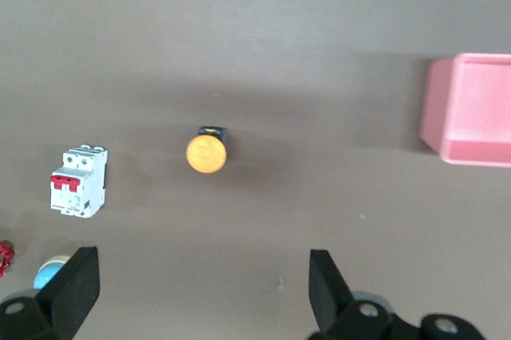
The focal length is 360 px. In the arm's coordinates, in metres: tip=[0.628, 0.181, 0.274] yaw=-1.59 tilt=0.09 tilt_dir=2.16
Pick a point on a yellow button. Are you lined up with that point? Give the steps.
Yellow button: pixel (205, 152)
Going straight down, the gripper lands at: (238, 138)
Gap right in the image ~ -0.030 m
Gap up in the image ~ 0.000 m
Image right, in the arm's axes = (cos(yaw), sin(yaw)) = (cos(-1.59), sin(-1.59)) = (-0.019, -1.000)
Image up, in the arm's axes = (-sin(yaw), cos(yaw)) = (1.000, -0.019)
Move = gap right * image right + gap up * image up = -0.030 * (-0.019, -1.000) + 0.000 * (1.000, -0.019) = (0.001, 0.030) m
Target = tip + move = (0.628, 0.181) + (0.001, 0.030) = (0.629, 0.211) m
Distance to move = sqrt(0.001**2 + 0.030**2) = 0.030 m
Lined up (within 0.02 m)? 0.030 >= 0.02, so no
